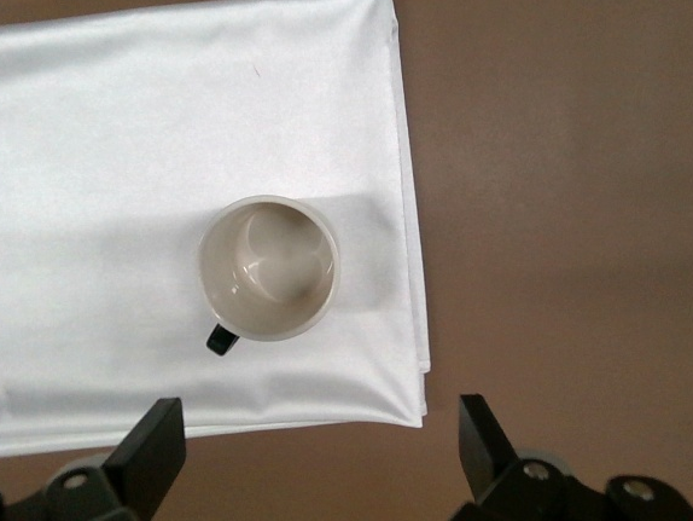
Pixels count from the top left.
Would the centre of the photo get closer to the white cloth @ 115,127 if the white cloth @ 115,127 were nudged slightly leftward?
no
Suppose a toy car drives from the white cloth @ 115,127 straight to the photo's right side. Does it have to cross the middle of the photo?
yes
